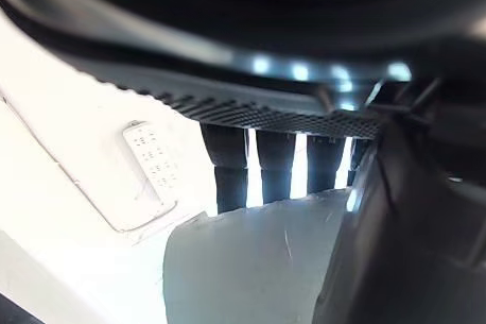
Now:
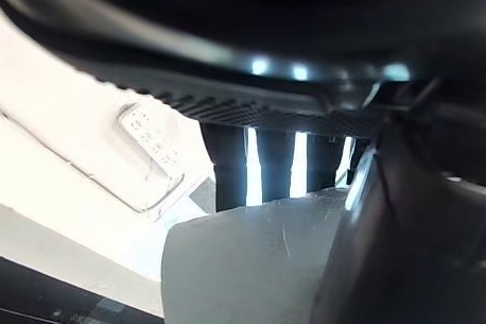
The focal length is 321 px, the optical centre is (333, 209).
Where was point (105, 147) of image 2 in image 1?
[101, 155]
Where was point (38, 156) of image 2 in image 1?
[27, 149]
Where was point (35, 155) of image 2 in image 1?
[24, 147]
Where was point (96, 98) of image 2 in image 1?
[106, 106]
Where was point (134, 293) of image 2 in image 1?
[33, 295]
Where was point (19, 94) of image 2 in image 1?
[28, 83]
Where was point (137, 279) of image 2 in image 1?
[42, 277]
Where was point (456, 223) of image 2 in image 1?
on the gripper
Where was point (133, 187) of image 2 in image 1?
[117, 204]
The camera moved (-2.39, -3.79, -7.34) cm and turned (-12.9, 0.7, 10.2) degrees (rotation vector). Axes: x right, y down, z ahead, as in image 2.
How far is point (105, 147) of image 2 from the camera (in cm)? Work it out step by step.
In image 1: (101, 155)
Lens distortion: small
Corrected for the turn = (101, 155) rotated by (12.9, -0.7, -10.2) degrees = (70, 122)
Shift in x = 70 - 105 = -35 px
Pixels from centre = 70 - 333 = -263 px
Depth = (focal length · move right - pixels from centre · move ahead) / shift = (321 · (-2.39) - (-263) · (-7.34)) / (-35) = (-767.19 - 1930.42) / (-35) = -2697.61 / (-35) = 77.1 cm
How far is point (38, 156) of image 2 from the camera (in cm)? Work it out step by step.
In image 1: (27, 149)
Lens distortion: small
Corrected for the turn = (27, 149) rotated by (12.9, -0.7, -10.2) degrees = (-9, 130)
Shift in x = -9 - 38 = -47 px
Pixels from centre = -9 - 333 = -342 px
Depth = (focal length · move right - pixels from centre · move ahead) / shift = (321 · (-2.39) - (-342) · (-7.34)) / (-47) = (-767.19 - 2510.28) / (-47) = -3277.47 / (-47) = 69.7 cm
